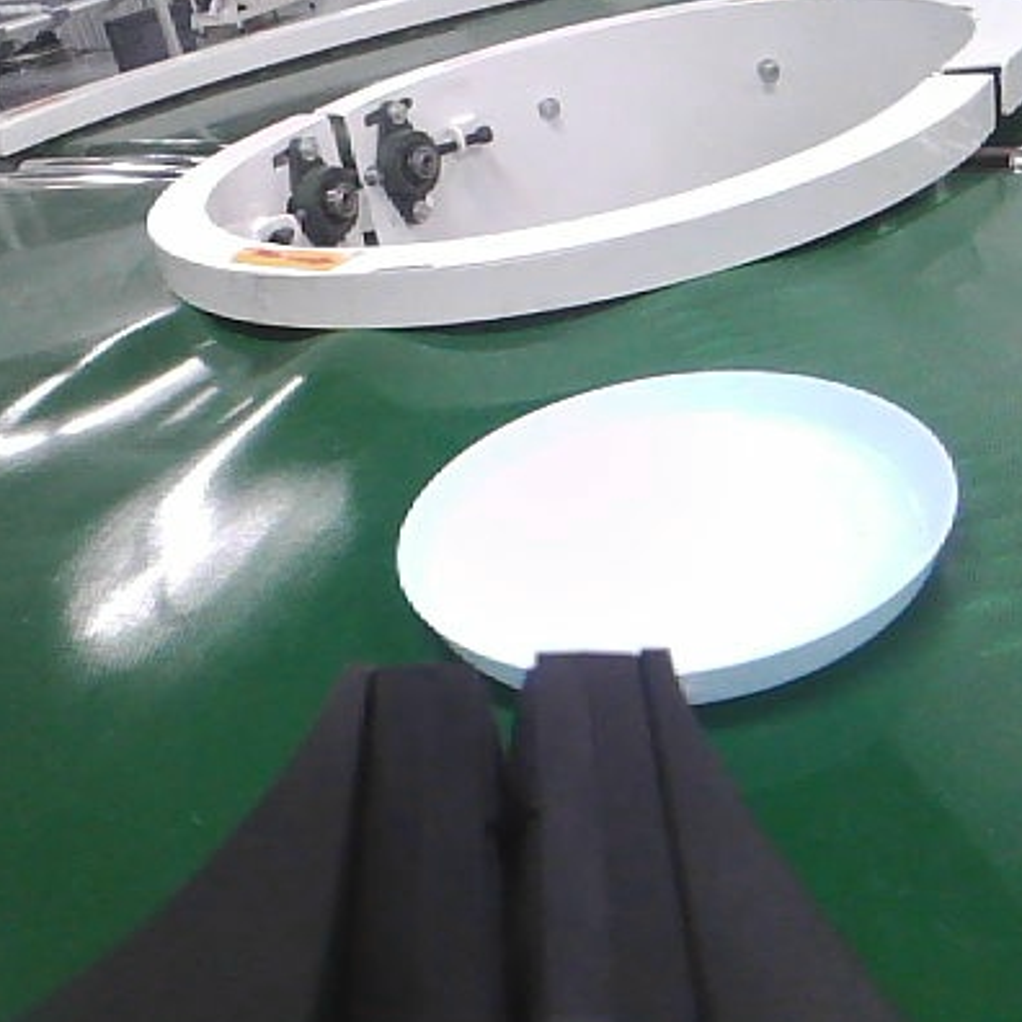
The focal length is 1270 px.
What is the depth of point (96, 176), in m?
1.196
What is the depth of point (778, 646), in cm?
34.4
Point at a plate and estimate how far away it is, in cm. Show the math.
Location: (741, 522)
Edges: (401, 538), (943, 538)
Apparent size = 943 - 401 = 542 px
Real size: about 17.6 cm
Depth = focal length * real size / apparent size = 1270 * 17.6 / 542 = 41.2 cm
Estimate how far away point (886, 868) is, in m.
0.296
